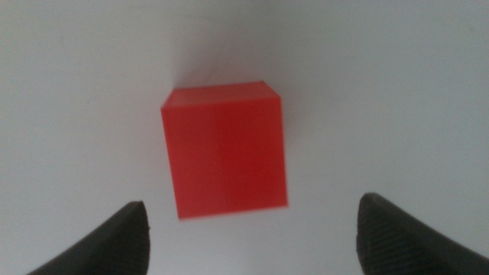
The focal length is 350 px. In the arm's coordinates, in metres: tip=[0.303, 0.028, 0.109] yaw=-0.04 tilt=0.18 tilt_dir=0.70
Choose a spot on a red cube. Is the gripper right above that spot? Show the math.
Red cube: at (224, 150)
Where the gripper would land: (245, 197)
Error right in the image ~ -0.008 m
Error up in the image ~ 0.022 m
Image right, in the arm's axes = (cos(yaw), sin(yaw)) = (cos(-0.04), sin(-0.04)) = (0.999, -0.040)
Image up, in the arm's axes = (-sin(yaw), cos(yaw)) = (0.040, 0.999)
Move = error right * image right + error up * image up = -0.008 * (0.999, -0.040) + 0.022 * (0.040, 0.999) = (-0.007, 0.022) m
Target = tip + move = (0.303, 0.028) + (-0.007, 0.022) = (0.296, 0.050) m
Length of the move = sqrt((-0.007)**2 + 0.022**2) = 0.023 m
Lined up (within 0.02 m)? 0.023 >= 0.02, so no
